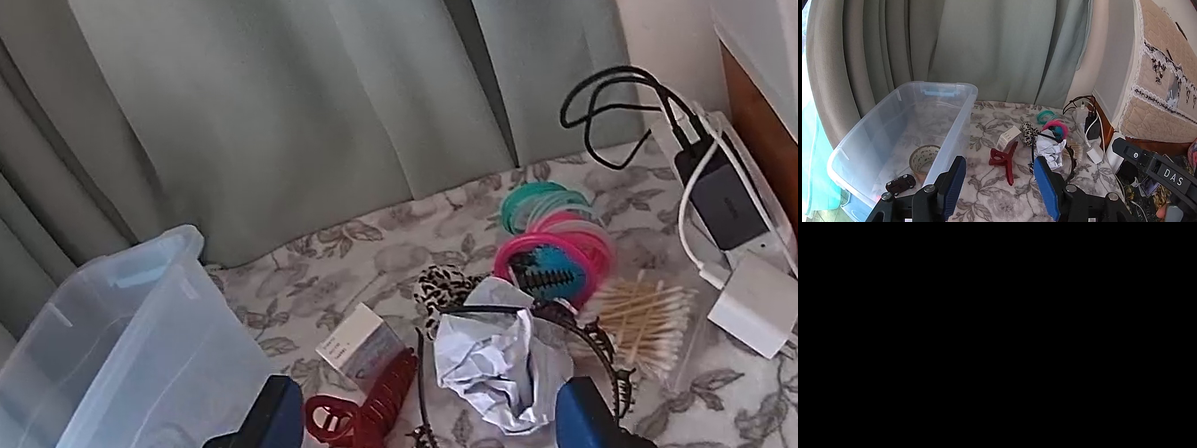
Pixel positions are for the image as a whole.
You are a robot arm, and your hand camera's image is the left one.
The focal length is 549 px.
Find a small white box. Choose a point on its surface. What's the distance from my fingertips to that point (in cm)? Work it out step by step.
Where the fingertips would meet: at (428, 391), depth: about 12.9 cm
Small white box: at (357, 340), depth: about 34.4 cm
Ahead = object depth - fingertip depth = 34.4 - 12.9 = 21.5 cm
Right of the fingertips: about -4.3 cm
Down from the fingertips: about 2.7 cm
Total distance = sqrt(ahead^2 + right^2 + down^2) = sqrt(21.5^2 + (-4.3)^2 + 2.7^2) = 22.1 cm
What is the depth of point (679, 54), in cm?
43.8
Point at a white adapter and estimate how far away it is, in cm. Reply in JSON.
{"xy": [762, 304], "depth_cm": 26.7}
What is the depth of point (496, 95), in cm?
46.5
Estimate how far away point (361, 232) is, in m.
0.568
